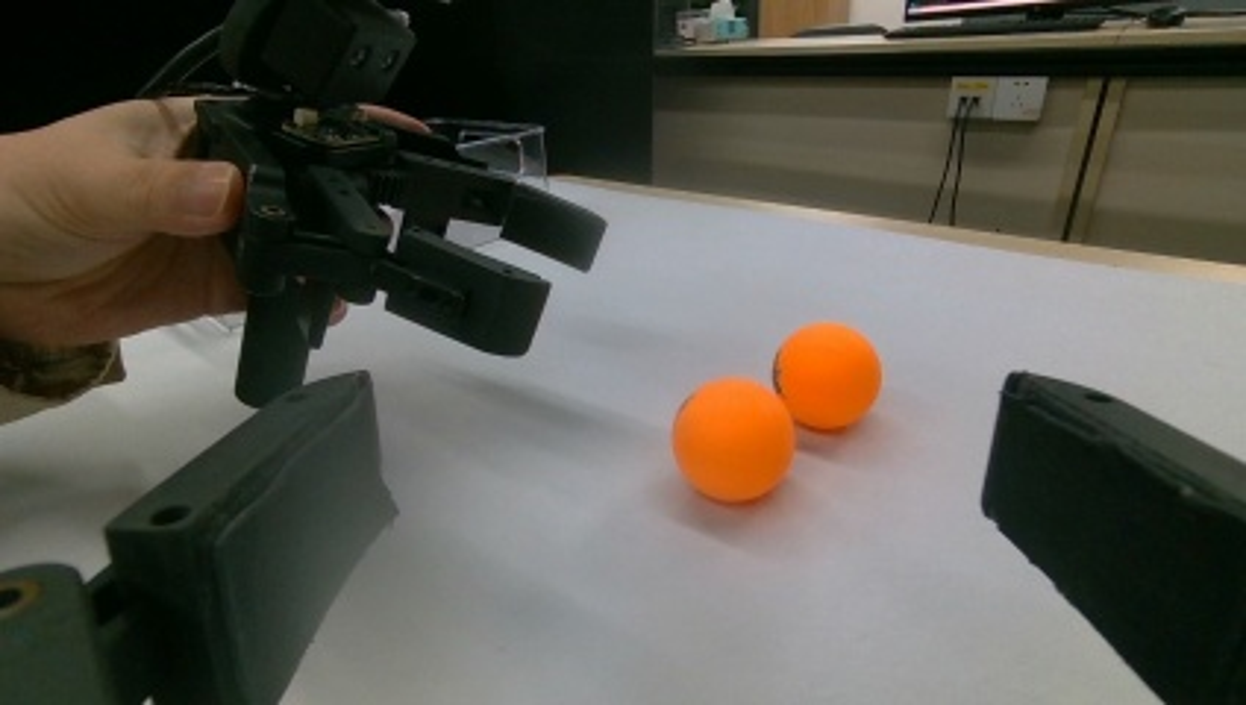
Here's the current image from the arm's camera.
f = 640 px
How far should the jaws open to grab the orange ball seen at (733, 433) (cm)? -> 3.7 centimeters
